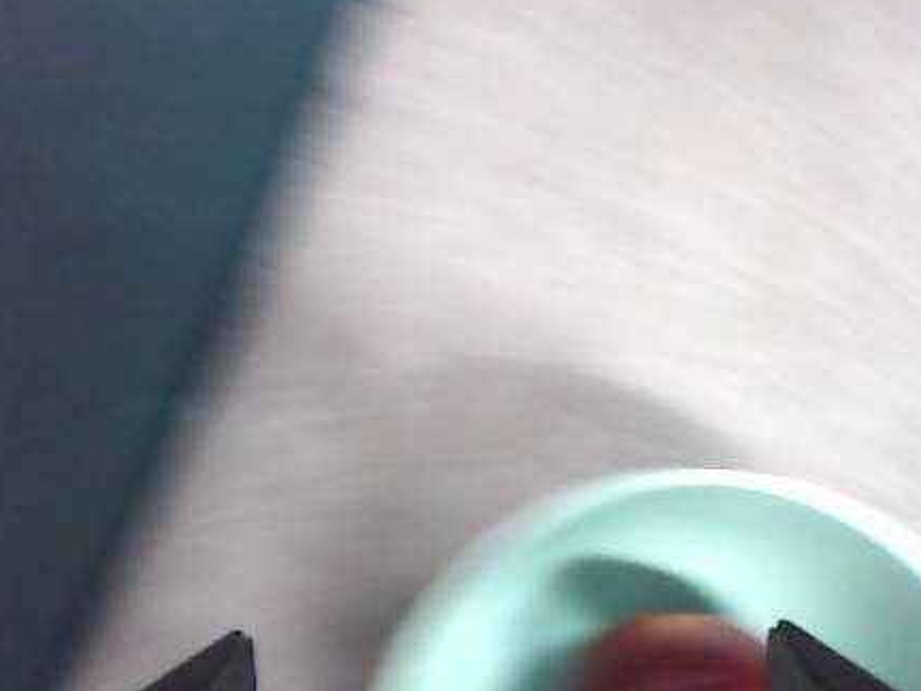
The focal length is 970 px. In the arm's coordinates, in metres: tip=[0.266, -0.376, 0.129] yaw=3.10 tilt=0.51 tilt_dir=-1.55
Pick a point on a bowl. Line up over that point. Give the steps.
Bowl: at (525, 602)
Going straight down, the gripper lands at: (536, 614)
Offset right in the image ≈ -0.002 m
Offset up in the image ≈ 0.003 m
Image right, in the arm's axes = (cos(yaw), sin(yaw)) = (cos(3.10), sin(3.10)) = (-0.999, 0.042)
Image up, in the arm's axes = (-sin(yaw), cos(yaw)) = (-0.042, -0.999)
Move = offset right × image right + offset up × image up = -0.002 × (-0.999, 0.042) + 0.003 × (-0.042, -0.999) = (0.002, -0.003) m
New position = tip + move = (0.266, -0.376) + (0.002, -0.003) = (0.268, -0.379) m
Distance to move = √(0.002² + (-0.003)²) = 0.004 m
Lined up before the move (within 0.02 m)? 0.004 < 0.02, so yes
